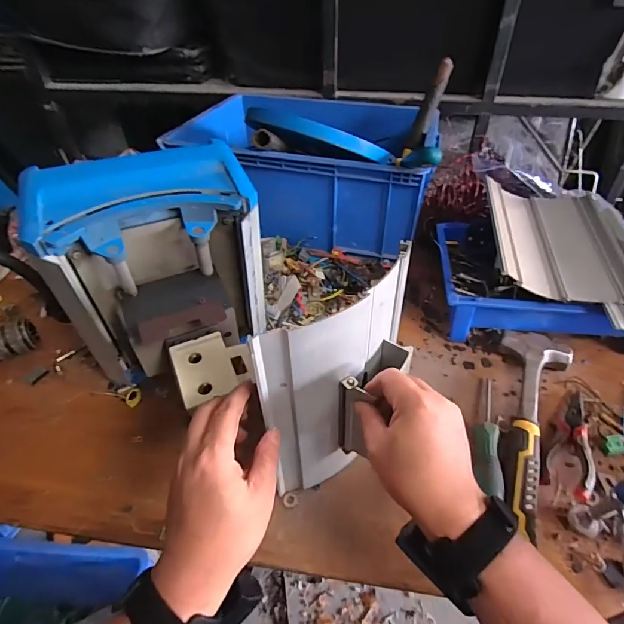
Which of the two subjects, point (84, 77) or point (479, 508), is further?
point (84, 77)

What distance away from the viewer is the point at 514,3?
29.91 inches

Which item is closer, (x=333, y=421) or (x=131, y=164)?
(x=333, y=421)

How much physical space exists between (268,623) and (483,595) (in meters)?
0.887

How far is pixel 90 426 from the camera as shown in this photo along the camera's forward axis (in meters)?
0.519

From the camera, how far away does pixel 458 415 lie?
30.9 cm

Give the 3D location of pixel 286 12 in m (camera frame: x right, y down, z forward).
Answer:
(-0.055, -0.661, 0.874)

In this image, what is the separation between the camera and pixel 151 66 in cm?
94.7

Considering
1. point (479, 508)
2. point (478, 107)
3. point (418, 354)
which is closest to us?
point (479, 508)

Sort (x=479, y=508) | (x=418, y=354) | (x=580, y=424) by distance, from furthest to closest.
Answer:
1. (x=418, y=354)
2. (x=580, y=424)
3. (x=479, y=508)

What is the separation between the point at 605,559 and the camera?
1.293 feet

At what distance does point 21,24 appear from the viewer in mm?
878

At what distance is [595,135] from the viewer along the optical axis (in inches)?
64.53

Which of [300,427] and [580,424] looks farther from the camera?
[580,424]

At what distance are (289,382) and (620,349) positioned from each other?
20.78 inches

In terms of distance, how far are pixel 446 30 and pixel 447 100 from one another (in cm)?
13.6

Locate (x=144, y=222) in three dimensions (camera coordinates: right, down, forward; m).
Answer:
(-0.171, -0.092, 0.417)

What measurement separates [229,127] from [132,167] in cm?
52.0

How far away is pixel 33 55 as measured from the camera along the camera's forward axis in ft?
3.088

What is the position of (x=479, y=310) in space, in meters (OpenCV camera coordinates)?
(0.234, -0.002, 0.558)

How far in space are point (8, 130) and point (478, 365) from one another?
1.388 metres

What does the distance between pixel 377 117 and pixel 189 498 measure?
87.8cm

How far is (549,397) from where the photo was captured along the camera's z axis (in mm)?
531
